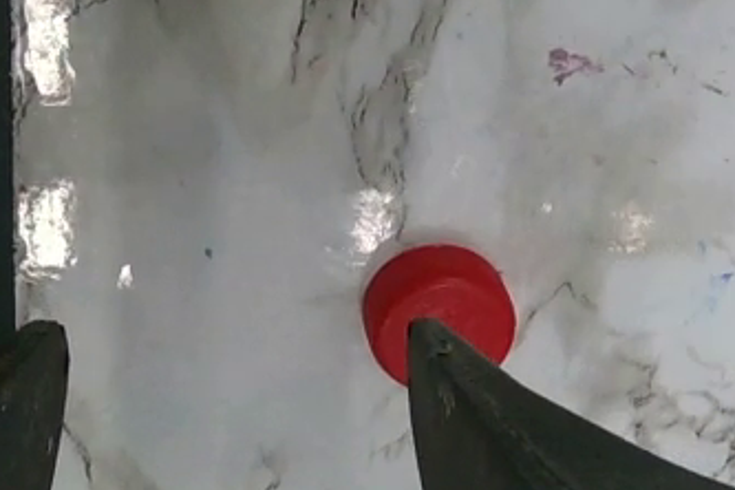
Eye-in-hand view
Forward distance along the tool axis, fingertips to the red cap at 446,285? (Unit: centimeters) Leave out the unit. 2.6
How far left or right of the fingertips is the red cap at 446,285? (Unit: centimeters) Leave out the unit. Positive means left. -4.3
